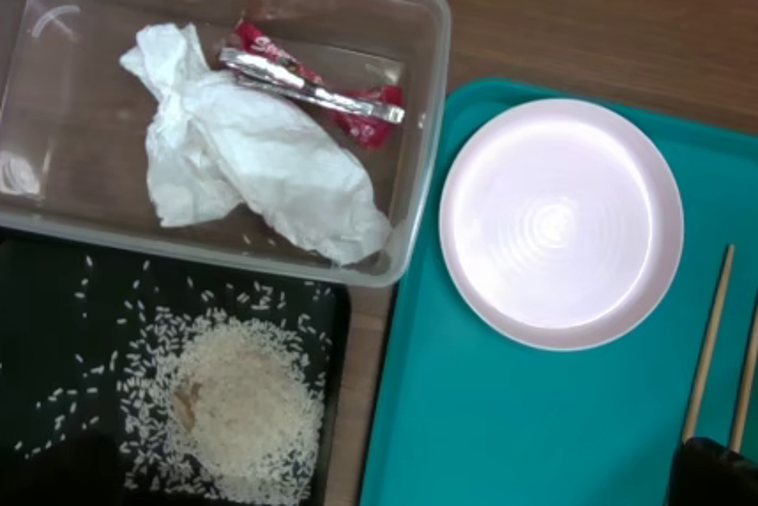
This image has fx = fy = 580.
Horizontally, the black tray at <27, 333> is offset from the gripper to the left.
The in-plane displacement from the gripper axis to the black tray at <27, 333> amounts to 0.27 m to the left and 0.16 m down.
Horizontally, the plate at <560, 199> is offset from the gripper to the right.
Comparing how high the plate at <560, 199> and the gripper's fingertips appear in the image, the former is higher.
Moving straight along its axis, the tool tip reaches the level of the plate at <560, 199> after 0.35 m.
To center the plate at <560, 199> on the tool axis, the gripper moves 0.12 m to the right and 0.08 m down.
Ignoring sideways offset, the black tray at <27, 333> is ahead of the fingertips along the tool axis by 0.27 m.
